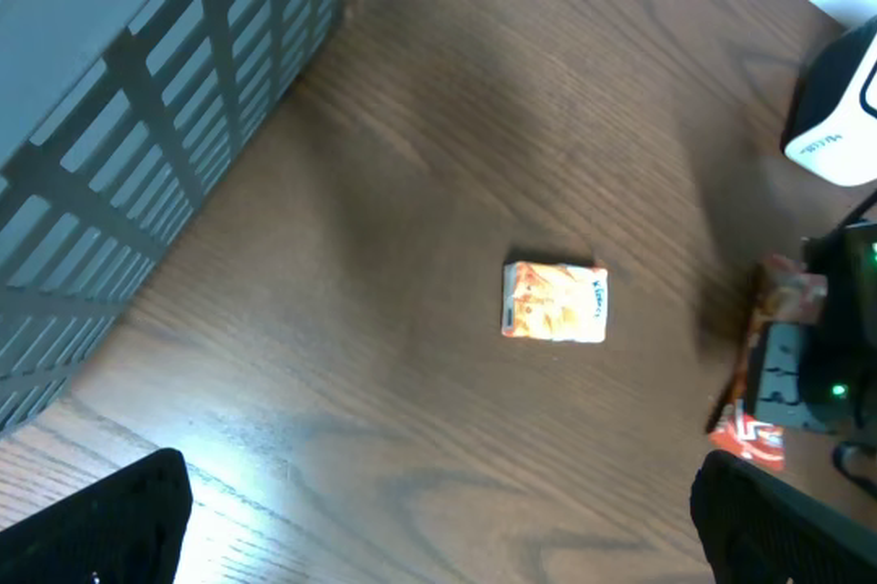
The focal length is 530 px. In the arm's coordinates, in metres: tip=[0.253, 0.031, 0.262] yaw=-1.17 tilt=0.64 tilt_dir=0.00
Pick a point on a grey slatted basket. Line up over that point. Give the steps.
Grey slatted basket: at (36, 260)
Going straight down, the gripper lands at: (324, 393)
Error right in the image ~ -0.108 m
Error up in the image ~ 0.053 m
Image right, in the arm's axes = (cos(yaw), sin(yaw)) = (cos(-1.17), sin(-1.17)) = (0.390, -0.921)
Image up, in the arm's axes = (-sin(yaw), cos(yaw)) = (0.921, 0.390)
Move = error right * image right + error up * image up = -0.108 * (0.390, -0.921) + 0.053 * (0.921, 0.390) = (0.007, 0.120) m
Target = tip + move = (0.253, 0.031) + (0.007, 0.120) = (0.260, 0.151) m
Distance to move = sqrt(0.007**2 + 0.120**2) = 0.120 m
Lined up already (within 0.02 m)? 0.120 >= 0.02, so no
